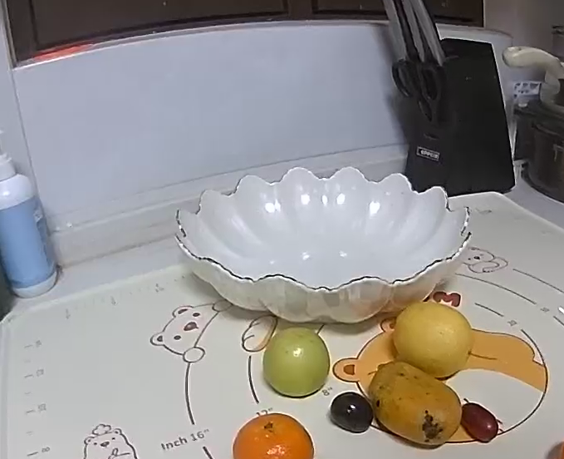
Which is the closer of the two, the surface at (x=158, y=7) or the surface at (x=262, y=318)?
[1] the surface at (x=262, y=318)
[2] the surface at (x=158, y=7)
-> [1]
how far away is the surface at (x=297, y=241) from the camera in this shot
[1] 0.578 m
[2] 0.358 m
-> [1]
Is the surface at (x=70, y=194) or the surface at (x=332, y=79) the nearer one?
[1] the surface at (x=70, y=194)
[2] the surface at (x=332, y=79)
-> [1]
